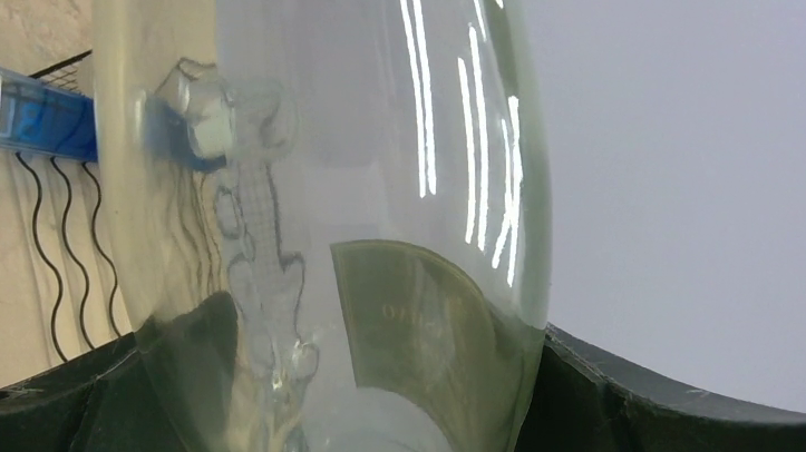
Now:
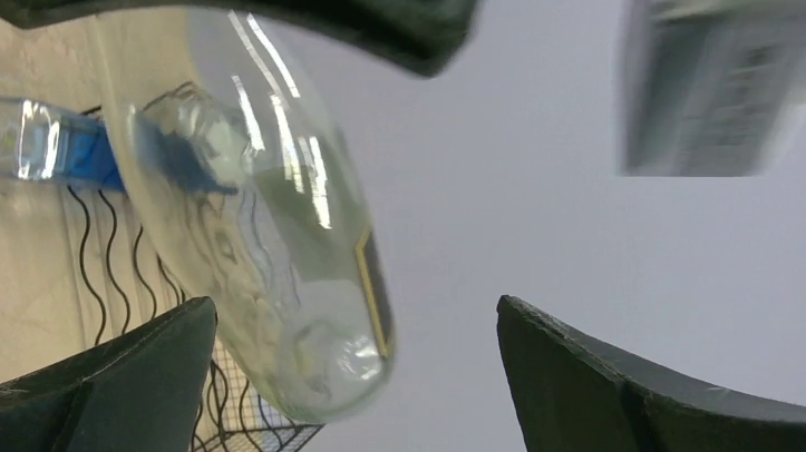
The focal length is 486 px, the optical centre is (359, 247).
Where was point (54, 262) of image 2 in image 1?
[4, 232]
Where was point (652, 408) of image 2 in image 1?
on the gripper
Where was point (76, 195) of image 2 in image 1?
[26, 164]
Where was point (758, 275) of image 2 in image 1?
[709, 234]
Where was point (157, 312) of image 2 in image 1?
[119, 285]
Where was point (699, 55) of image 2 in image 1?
moved
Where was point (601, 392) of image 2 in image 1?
on the gripper
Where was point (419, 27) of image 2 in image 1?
moved
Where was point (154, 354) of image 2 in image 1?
on the gripper
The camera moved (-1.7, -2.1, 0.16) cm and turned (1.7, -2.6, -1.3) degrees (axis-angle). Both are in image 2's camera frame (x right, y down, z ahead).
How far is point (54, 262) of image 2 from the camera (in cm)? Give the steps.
Same point in image 1: (4, 232)
Lens distortion: small
With the camera's turn undone = (4, 232) rotated by (-1.7, 2.6, 1.3) degrees = (37, 239)
Disparity in y = 239 - 262 = -23 px
Pixels from centre = 239 - 247 = -8 px
Depth = (focal length × move down - pixels from centre × move ahead) / disparity = (486 × (-2.1) - (-8) × 0.16) / (-23) = (-1020.6 - (-1.28)) / (-23) = -1019.32 / (-23) = 44.3 cm
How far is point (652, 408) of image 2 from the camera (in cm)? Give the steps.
Same point in image 1: it moves with the camera, so can't triangulate
Estimated depth ≈ 7.1 cm
